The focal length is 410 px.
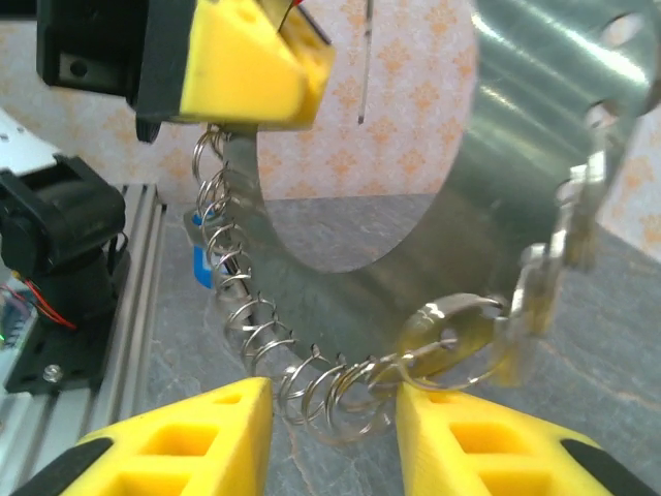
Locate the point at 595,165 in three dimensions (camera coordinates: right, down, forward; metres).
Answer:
(0.042, -0.013, 0.064)

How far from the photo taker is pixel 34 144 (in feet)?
1.11

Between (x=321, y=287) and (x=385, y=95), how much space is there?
25.89 inches

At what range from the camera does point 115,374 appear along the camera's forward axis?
34.5 centimetres

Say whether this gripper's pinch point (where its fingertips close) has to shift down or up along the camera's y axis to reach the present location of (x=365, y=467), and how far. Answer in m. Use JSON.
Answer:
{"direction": "down", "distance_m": 0.129}

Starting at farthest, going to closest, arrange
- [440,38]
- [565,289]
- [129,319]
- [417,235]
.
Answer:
1. [440,38]
2. [565,289]
3. [129,319]
4. [417,235]

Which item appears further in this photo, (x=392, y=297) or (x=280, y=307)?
(x=280, y=307)

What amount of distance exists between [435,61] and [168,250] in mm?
535

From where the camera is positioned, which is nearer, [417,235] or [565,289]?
[417,235]

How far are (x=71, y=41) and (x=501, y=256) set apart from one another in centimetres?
16.7

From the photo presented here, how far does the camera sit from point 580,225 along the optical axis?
6.6 centimetres

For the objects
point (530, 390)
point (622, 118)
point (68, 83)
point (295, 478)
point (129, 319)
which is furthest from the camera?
point (129, 319)

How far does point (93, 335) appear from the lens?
37.0 cm

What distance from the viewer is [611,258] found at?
599mm

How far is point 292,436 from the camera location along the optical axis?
1.025ft

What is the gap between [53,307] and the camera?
0.36 metres

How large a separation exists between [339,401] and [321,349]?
16 millimetres

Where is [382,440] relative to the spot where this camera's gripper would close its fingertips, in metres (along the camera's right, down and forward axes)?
(0.037, 0.119, 0.222)

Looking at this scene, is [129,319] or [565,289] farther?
[565,289]

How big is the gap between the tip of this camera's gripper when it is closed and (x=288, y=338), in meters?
0.03

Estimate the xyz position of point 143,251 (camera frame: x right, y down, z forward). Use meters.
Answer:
(-0.241, 0.009, 0.507)

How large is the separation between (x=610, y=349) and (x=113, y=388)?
0.49 metres

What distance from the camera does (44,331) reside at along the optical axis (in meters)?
0.37

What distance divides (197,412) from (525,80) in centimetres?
8.3

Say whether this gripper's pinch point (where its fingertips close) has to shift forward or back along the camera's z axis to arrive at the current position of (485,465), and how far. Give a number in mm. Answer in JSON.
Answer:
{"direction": "back", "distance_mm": 35}

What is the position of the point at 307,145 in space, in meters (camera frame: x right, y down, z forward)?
(-0.048, -0.175, 0.711)

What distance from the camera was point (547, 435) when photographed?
0.07 metres
